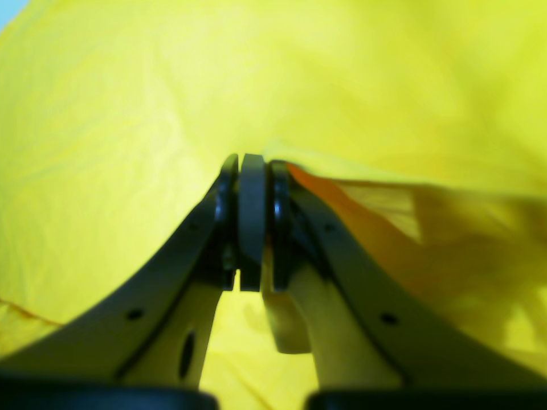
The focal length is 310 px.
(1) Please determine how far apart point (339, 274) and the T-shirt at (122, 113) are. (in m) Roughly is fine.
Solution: Around 0.25 m
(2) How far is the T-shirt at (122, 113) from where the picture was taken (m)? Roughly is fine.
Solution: Around 0.26 m
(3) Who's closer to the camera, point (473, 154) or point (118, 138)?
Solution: Point (473, 154)
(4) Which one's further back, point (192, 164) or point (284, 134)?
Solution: Point (192, 164)
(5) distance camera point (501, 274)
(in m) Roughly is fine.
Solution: Around 0.15 m
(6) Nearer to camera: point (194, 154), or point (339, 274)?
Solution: Point (339, 274)
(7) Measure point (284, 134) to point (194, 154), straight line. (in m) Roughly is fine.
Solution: Around 0.07 m
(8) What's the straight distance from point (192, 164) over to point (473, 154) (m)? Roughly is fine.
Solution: Around 0.17 m
